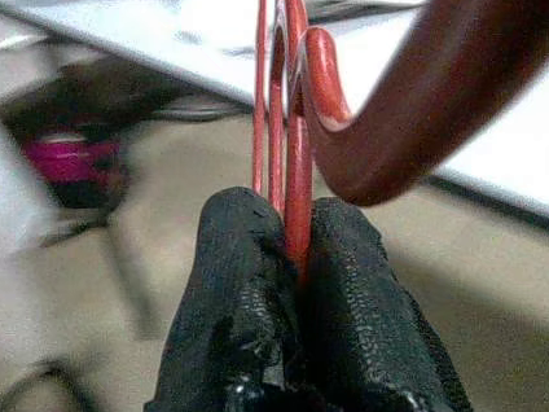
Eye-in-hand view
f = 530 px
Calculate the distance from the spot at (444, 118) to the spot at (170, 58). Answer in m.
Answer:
Best guess: 0.417 meters.
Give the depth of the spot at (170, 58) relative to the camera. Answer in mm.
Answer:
435 millimeters, roughly.
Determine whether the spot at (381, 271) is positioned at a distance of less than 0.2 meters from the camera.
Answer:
yes
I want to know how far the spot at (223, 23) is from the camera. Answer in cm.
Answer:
Looks like 46.4 centimeters.
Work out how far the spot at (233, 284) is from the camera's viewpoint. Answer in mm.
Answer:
Depth: 65 millimeters.
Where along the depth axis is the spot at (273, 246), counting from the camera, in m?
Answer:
Looks like 0.073 meters.
